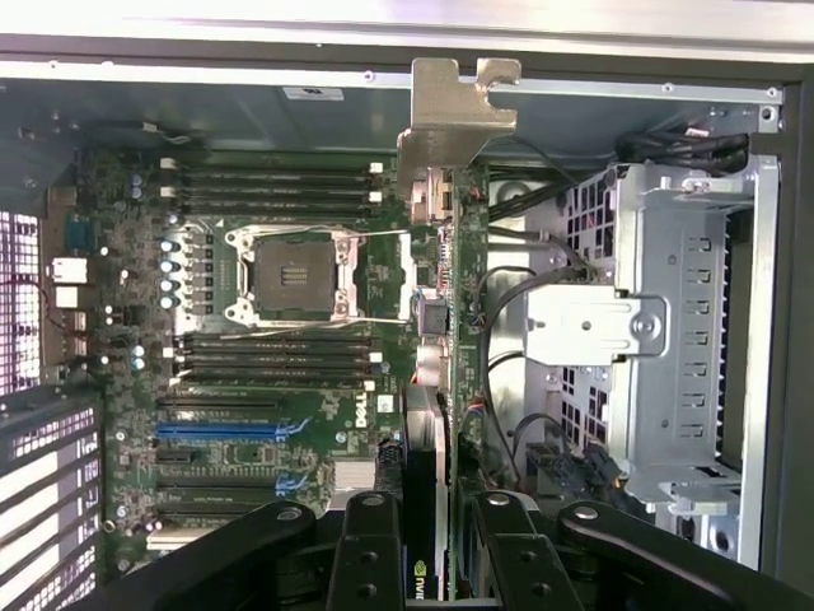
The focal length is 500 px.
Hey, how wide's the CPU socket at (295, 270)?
I'd say 3.4 in.
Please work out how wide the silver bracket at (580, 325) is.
Probably around 1.9 in.
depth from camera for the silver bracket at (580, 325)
Approximately 11.8 in.
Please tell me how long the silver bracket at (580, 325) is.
About 3.2 in, I think.
